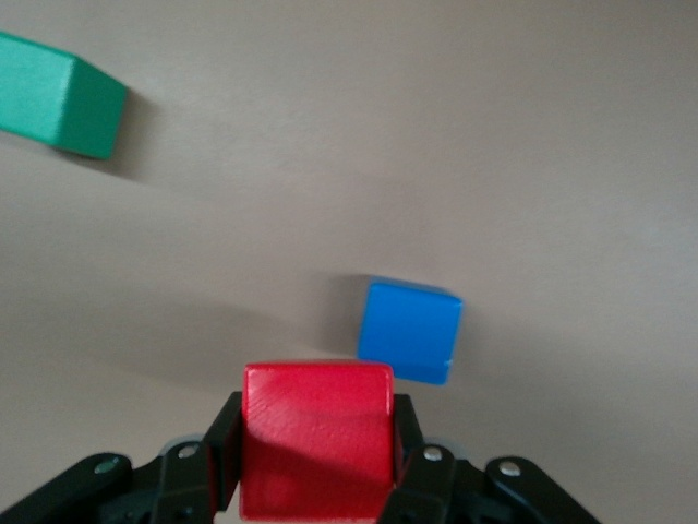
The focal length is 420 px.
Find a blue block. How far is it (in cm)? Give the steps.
Location: (409, 331)
Edges: (361, 322), (456, 340)
Size in the image = √((456 - 361)² + (340 - 322)²) = 97 px
Actual size ≈ 5.1 cm
Distance = focal length · actual size / size in the image = 420 · 5.1 / 97 = 22.1 cm
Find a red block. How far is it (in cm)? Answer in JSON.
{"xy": [316, 438], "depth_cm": 14.2}
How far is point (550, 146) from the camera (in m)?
0.264
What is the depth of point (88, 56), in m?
0.266
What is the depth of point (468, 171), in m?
0.266
